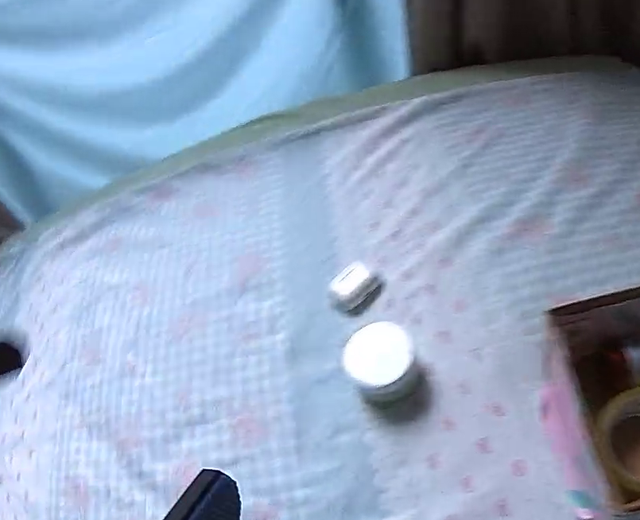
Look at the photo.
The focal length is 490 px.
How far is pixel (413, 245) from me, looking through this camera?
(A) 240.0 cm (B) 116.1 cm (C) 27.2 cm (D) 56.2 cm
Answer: (D) 56.2 cm
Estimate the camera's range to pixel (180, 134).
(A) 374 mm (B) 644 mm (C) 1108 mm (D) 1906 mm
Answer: (C) 1108 mm
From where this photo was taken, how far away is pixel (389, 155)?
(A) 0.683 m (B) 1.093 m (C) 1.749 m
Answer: (A) 0.683 m
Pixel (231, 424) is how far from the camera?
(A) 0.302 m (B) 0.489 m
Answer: (B) 0.489 m
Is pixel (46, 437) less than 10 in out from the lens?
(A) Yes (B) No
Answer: (B) No
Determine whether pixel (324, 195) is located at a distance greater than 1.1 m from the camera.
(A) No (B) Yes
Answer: (A) No
